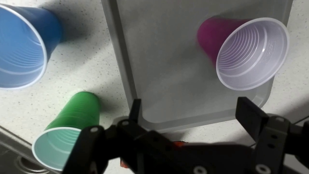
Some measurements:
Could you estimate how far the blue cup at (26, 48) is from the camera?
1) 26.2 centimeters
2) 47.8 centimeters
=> 1)
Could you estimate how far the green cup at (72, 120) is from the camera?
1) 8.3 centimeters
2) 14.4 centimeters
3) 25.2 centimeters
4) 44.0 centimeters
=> 3)
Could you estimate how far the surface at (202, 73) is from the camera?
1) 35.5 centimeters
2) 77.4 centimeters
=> 1)
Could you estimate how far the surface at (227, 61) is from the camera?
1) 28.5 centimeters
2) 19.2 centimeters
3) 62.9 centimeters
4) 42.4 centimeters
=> 1)
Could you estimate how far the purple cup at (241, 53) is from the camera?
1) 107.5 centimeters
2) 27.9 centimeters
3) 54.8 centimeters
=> 2)
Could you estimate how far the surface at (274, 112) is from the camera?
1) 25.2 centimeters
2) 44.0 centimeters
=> 2)
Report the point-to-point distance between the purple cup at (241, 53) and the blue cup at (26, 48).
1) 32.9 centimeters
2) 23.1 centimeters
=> 1)
